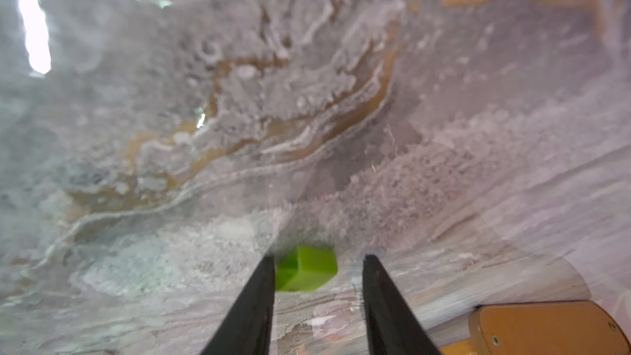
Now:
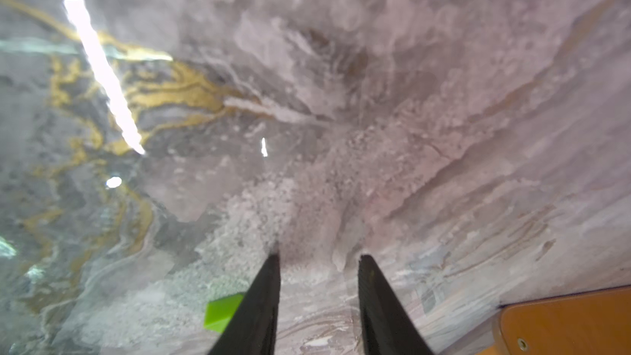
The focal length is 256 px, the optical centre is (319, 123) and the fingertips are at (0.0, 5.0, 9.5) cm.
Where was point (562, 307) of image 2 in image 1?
[519, 312]
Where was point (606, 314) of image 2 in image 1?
[546, 322]
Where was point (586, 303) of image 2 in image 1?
[534, 311]
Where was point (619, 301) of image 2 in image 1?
[553, 313]
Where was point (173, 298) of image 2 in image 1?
[254, 238]
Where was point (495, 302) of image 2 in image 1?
[473, 303]
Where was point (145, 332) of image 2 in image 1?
[171, 279]
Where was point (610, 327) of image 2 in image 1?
[549, 333]
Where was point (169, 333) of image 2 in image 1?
[196, 284]
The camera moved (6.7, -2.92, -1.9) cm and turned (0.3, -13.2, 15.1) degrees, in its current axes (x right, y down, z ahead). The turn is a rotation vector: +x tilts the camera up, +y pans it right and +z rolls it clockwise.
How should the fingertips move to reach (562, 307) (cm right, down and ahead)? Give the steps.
Same point in image 1: (519, 312)
Lens distortion: small
With the camera's turn undone = (519, 312) rotated by (-0.3, 13.2, -15.1) degrees = (701, 284)
Parallax in x = 701 - 562 = 139 px
Pixels from centre = 701 - 319 = 382 px
Depth = (focal length * move right - pixels from centre * move ahead) / parallax = (256 * 6.7 - 382 * (-1.9)) / 139 = (1715.2 - (-725.8)) / 139 = 2441 / 139 = 17.6 cm
Right of the camera ≈ 16.8 cm
Down from the camera ≈ 11.9 cm
From the fingertips = (right, down, depth) - fingertips = (16.8, 11.9, 17.6) - (0.0, 5.0, 9.5) = (16.8, 6.9, 8.1) cm
Between the fingers? no
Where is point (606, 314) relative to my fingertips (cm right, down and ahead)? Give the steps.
Same point in image 1: (546, 322)
Lens distortion: small
With the camera's turn undone = (546, 322) rotated by (-0.3, 13.2, -15.1) degrees = (751, 293)
Parallax in x = 751 - 606 = 145 px
Pixels from centre = 751 - 319 = 432 px
Depth = (focal length * move right - pixels from centre * move ahead) / parallax = (256 * 6.7 - 432 * (-1.9)) / 145 = (1715.2 - (-820.8)) / 145 = 2536 / 145 = 17.5 cm
Right of the camera ≈ 19.7 cm
Down from the camera ≈ 12.3 cm
From the fingertips = (right, down, depth) - fingertips = (19.7, 12.3, 17.5) - (0.0, 5.0, 9.5) = (19.7, 7.3, 8.0) cm
Between the fingers? no
